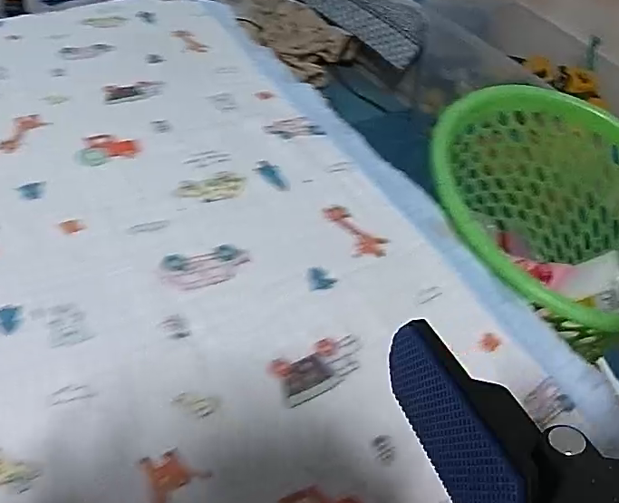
Q: Out of the spot at (31, 400) and the spot at (504, 182), which one is the farther away?
A: The spot at (504, 182)
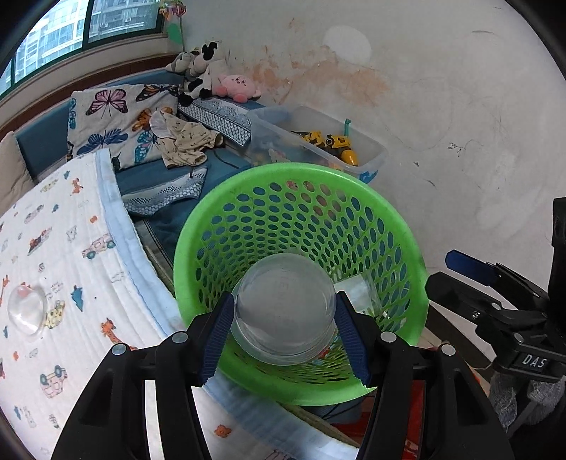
Q: Out of the spot at (254, 389) and the spot at (453, 259), which one is the farther away?
A: The spot at (453, 259)
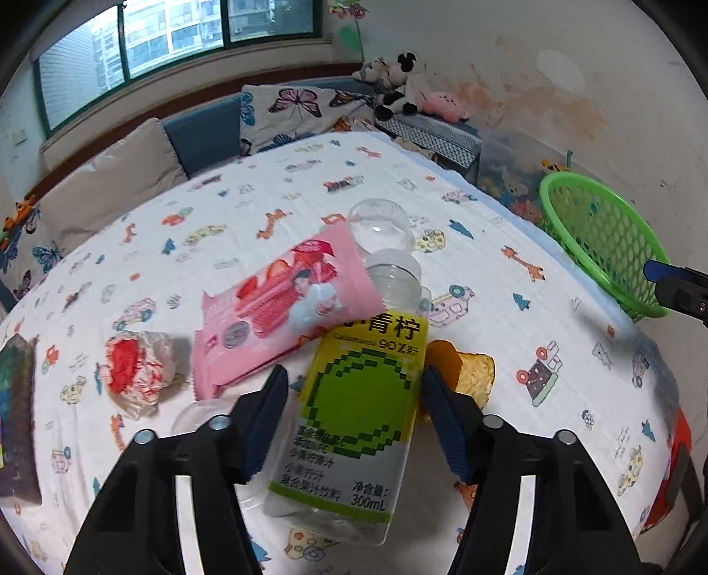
Q: Out of the spot at (253, 402) and the spot at (336, 353), which one is the farther away?
A: The spot at (336, 353)
